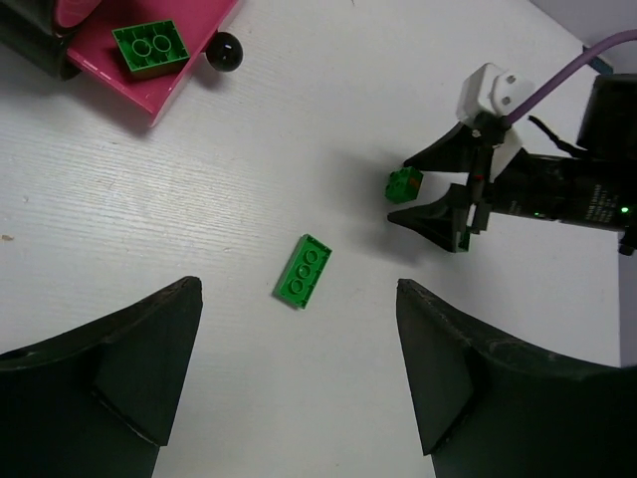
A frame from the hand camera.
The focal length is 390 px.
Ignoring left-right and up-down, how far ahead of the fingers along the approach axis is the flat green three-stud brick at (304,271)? 13.3 cm
